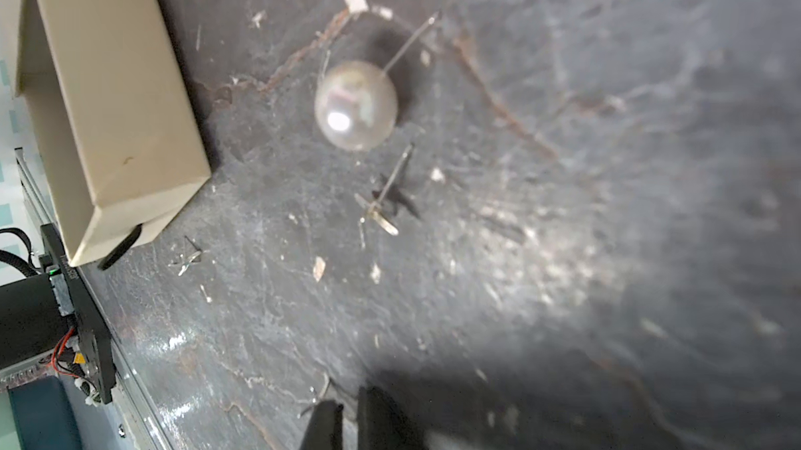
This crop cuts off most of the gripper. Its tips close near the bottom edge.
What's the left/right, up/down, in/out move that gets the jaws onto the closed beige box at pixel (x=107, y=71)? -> Left: 0.065 metres, up: 0.059 metres, forward: 0.057 metres.
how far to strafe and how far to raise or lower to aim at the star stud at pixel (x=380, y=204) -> Right: 0.006 metres, up: 0.048 metres.
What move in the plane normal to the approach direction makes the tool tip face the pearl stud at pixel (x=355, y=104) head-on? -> Right: 0.001 metres, up: 0.067 metres.
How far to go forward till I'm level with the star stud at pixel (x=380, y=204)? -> 0.009 metres.
